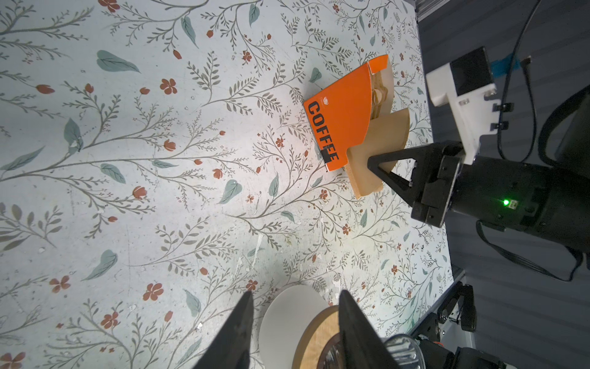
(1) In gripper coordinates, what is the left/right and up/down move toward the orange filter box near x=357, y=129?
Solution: It's 0.085m right and 0.026m up in the gripper's frame.
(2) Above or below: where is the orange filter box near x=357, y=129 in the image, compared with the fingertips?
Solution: In the image, the orange filter box near x=357, y=129 is above the fingertips.
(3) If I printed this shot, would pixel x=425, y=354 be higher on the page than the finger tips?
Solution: No.
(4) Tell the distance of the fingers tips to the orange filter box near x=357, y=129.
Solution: Something like 0.228m.
